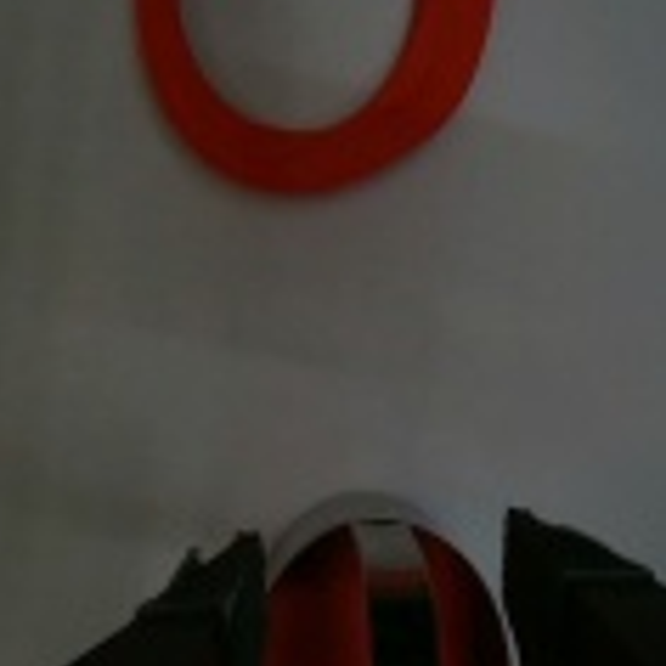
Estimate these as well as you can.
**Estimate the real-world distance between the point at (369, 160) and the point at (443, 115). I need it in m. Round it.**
0.02 metres

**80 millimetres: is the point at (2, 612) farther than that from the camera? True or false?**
True

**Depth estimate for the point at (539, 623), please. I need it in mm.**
126 millimetres

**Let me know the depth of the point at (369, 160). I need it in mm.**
199 millimetres

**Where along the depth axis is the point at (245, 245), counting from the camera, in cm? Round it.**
20 centimetres

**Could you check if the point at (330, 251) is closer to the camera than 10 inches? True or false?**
True

